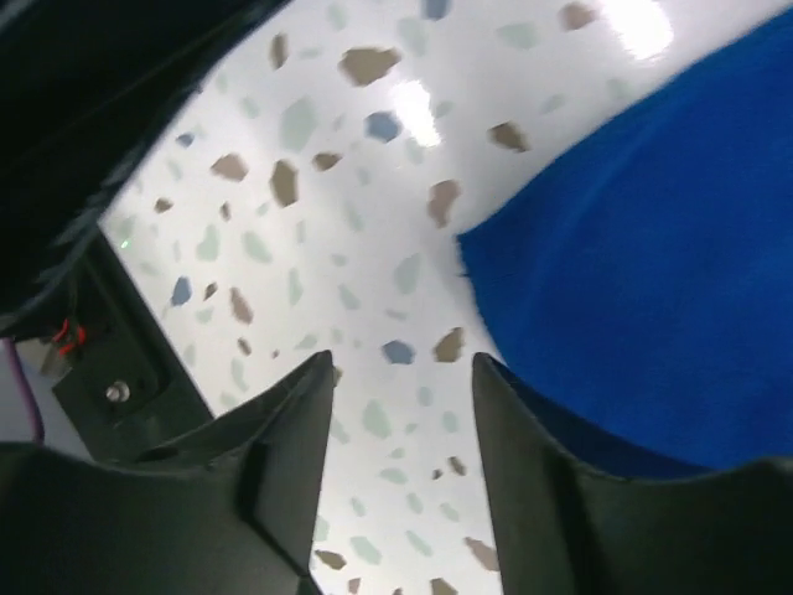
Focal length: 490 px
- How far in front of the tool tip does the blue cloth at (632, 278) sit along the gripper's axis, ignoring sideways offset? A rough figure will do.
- 4 centimeters
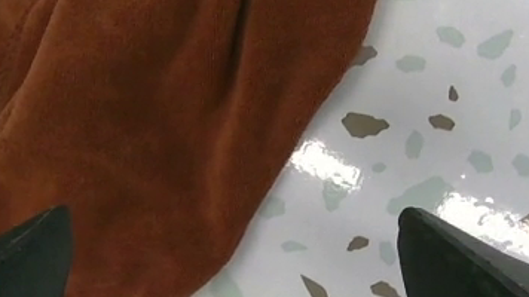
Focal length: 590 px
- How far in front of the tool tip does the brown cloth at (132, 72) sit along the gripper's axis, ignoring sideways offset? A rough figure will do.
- 9 centimeters
